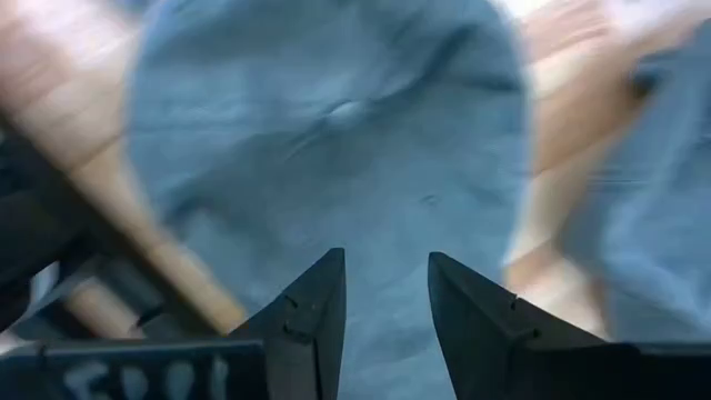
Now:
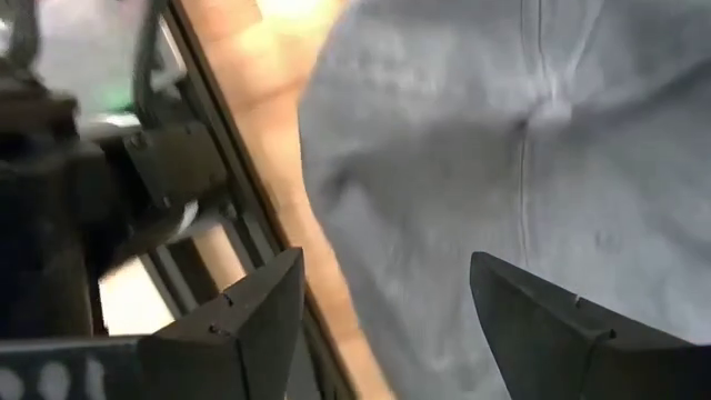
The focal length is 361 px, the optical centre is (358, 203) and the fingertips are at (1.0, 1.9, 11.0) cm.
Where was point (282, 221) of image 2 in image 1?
[153, 263]
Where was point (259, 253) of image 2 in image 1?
[142, 299]
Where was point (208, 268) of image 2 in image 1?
[87, 327]
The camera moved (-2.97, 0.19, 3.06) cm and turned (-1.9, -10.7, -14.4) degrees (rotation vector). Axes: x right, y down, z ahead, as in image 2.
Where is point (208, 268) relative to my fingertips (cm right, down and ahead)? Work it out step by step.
In image 1: (87, 327)
Lens distortion: too large to triangulate
Depth by eye ≈ 18.8 cm
Right of the camera = (x - centre x) · depth / focal length = (208 - 358) · 18.8 / 361 = -7.8 cm
Down from the camera = (y - centre y) · depth / focal length = (268 - 203) · 18.8 / 361 = 3.4 cm
From the fingertips = (right, down, depth) - fingertips = (-7.8, 3.4, 18.8) - (1.0, 1.9, 11.0) = (-8.8, 1.5, 7.8) cm
Would the fingertips close on that exact spot? no
